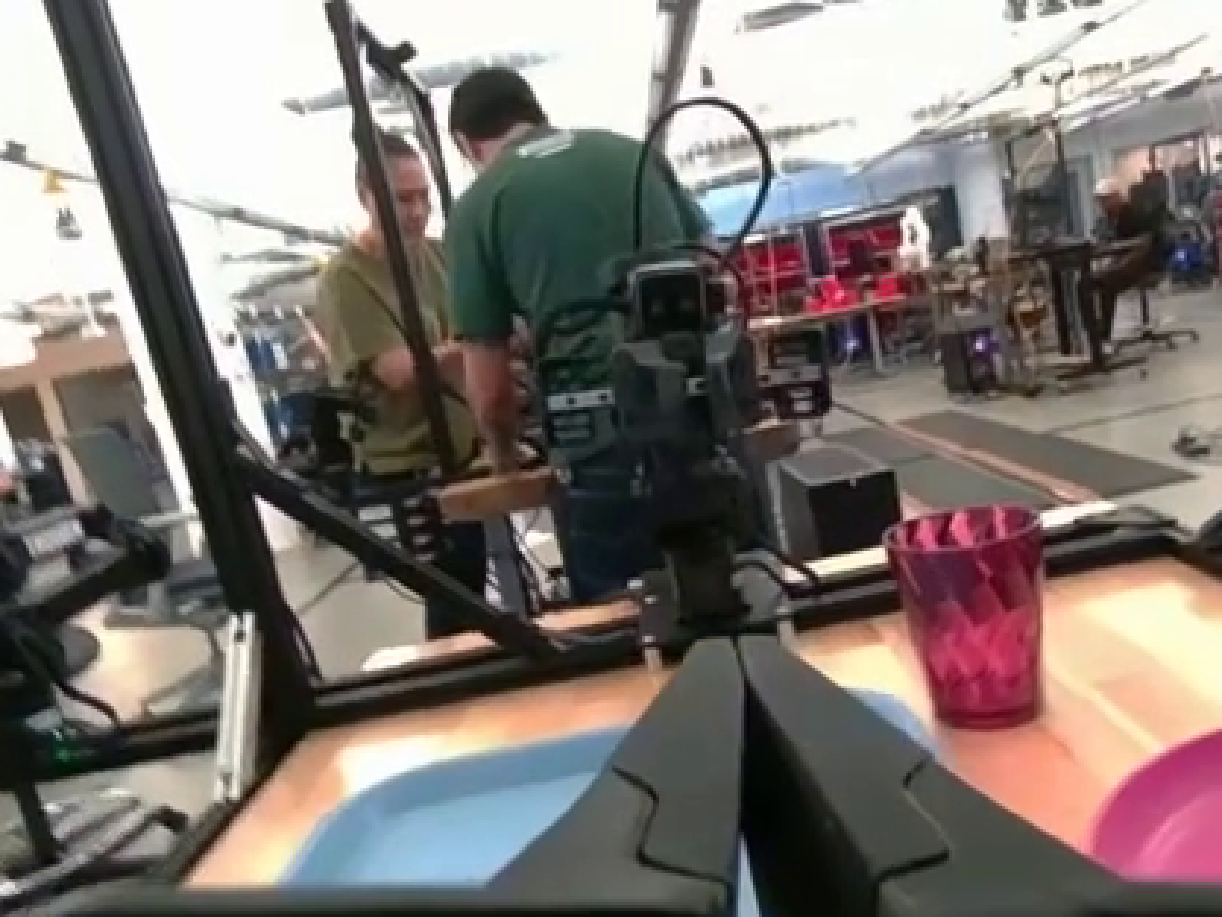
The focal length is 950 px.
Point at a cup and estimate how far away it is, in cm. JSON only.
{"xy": [994, 596], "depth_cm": 52.5}
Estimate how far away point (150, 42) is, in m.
4.159
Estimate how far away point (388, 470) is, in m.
2.177
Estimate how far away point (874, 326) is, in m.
5.579
